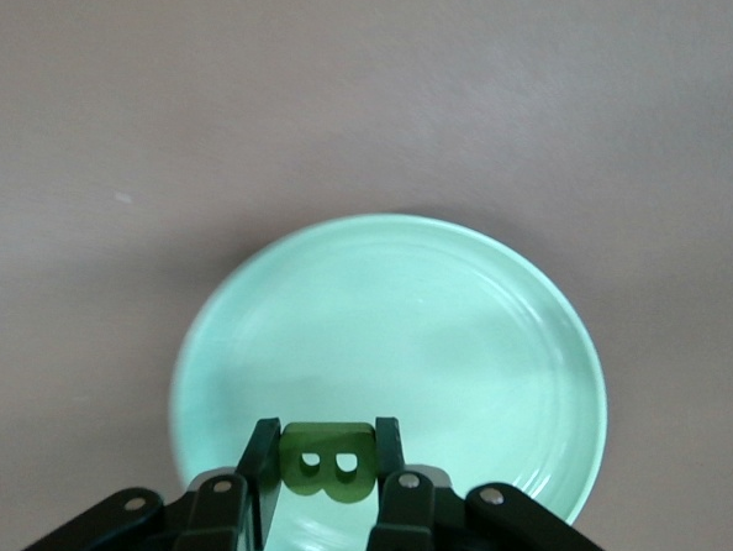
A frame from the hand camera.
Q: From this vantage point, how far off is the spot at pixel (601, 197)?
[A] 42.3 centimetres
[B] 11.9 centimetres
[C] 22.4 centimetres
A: C
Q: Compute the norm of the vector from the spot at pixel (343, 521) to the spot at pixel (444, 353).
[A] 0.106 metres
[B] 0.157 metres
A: A
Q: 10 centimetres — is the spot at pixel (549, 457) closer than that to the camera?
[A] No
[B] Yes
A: A
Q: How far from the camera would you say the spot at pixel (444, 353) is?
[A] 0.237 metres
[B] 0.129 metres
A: A
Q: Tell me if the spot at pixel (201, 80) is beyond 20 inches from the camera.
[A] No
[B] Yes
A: A
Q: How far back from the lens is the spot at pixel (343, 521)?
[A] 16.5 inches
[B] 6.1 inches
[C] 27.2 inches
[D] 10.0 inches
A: D
